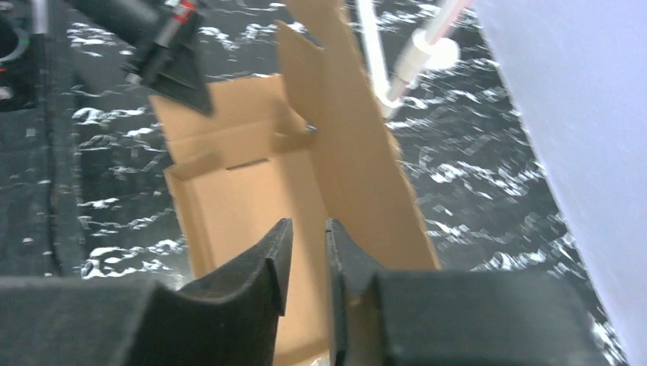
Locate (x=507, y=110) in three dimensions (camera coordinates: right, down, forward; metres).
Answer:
(0.326, -0.135, 0.583)

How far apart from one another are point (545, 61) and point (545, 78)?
27 millimetres

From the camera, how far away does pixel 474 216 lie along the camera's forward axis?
0.511 meters

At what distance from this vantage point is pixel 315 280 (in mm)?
443

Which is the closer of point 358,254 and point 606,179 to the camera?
point 358,254

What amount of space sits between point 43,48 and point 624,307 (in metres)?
0.939

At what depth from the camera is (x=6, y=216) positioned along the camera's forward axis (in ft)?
1.367

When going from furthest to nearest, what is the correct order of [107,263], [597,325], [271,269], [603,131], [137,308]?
[597,325] > [603,131] > [107,263] > [271,269] > [137,308]

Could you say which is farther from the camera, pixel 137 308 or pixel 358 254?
pixel 358 254

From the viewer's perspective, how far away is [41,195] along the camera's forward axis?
0.430 m

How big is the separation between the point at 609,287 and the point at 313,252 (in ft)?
1.472

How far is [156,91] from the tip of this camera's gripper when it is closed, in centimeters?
29.0

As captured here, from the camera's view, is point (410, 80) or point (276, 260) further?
point (410, 80)

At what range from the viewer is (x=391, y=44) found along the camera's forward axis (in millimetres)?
587

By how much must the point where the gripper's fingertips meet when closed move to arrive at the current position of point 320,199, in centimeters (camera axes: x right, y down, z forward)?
(0.2, 0.1, 32.7)

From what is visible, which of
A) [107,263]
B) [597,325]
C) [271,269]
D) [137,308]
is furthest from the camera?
[597,325]

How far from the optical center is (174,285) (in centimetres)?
42.1

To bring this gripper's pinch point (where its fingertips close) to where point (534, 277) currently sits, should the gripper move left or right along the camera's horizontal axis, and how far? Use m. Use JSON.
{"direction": "right", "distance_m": 0.030}

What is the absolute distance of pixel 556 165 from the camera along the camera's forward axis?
0.536 m

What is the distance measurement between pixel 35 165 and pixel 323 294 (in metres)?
0.424

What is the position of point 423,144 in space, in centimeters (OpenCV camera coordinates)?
(16.0, -6.8, 53.6)

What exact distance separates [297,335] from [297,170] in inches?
8.80

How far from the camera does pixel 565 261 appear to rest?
512 mm

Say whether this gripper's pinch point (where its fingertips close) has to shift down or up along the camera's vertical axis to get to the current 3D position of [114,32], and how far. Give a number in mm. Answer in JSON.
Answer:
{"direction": "up", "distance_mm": 161}

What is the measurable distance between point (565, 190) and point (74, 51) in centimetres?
79.8

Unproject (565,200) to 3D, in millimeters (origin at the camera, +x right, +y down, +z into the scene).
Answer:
(391, 24, 530)

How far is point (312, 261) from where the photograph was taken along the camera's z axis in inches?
17.72
